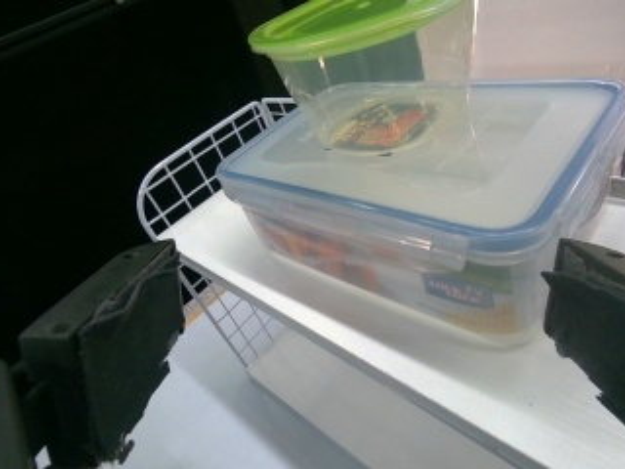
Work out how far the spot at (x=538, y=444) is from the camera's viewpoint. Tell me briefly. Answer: Depth: 146 millimetres.
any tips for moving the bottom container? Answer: keep it level, or unstack the top one first
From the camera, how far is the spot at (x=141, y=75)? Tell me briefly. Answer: Depth: 1133 millimetres.
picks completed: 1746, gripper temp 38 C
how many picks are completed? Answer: 1746 picks are completed.
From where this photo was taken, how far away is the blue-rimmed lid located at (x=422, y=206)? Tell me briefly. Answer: The depth is 164 millimetres.
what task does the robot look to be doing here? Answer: grasping a container on a shelf
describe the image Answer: A black two-jaw gripper faces a clear container with a blue-edged lid on a white shelf, with a green-lidded clear container sitting on top of it and a white wire rack at the side.
